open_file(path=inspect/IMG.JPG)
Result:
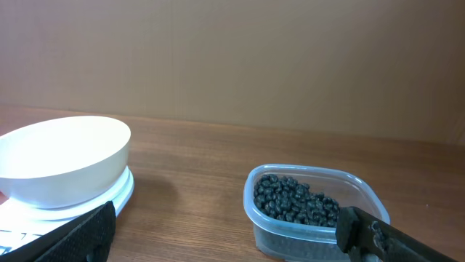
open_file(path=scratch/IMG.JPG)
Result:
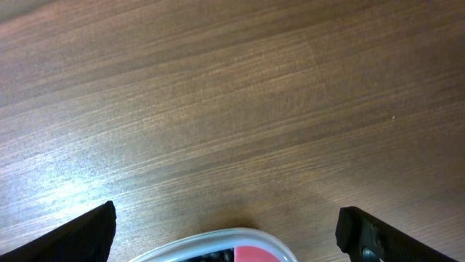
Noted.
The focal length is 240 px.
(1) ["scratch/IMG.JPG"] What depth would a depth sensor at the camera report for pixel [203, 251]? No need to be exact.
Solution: 0.17 m.
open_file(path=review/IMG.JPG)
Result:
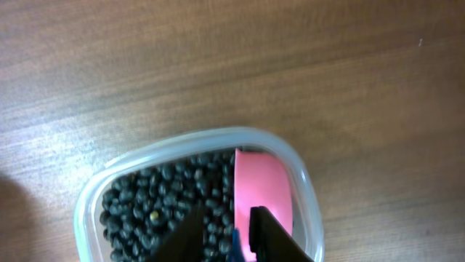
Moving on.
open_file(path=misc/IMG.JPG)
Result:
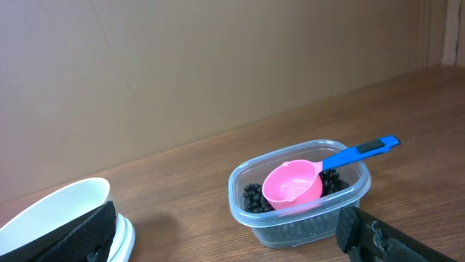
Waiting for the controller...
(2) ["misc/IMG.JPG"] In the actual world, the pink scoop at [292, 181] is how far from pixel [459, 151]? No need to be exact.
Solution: 0.24 m.
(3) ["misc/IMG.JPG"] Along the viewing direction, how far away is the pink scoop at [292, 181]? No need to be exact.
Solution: 0.31 m.
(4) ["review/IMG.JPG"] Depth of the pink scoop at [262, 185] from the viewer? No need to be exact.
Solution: 0.15 m.
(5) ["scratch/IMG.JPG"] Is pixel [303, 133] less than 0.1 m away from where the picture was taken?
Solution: No.
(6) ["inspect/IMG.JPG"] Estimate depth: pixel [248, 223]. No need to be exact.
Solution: 0.33 m.
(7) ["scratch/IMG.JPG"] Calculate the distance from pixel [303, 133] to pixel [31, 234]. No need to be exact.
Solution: 0.31 m.
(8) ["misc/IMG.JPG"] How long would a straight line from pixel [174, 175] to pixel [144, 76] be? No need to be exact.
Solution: 0.25 m.
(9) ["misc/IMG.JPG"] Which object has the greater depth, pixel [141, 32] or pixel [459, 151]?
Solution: Pixel [141, 32].
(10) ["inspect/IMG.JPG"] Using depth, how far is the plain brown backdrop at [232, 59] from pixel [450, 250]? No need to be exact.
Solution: 0.51 m.
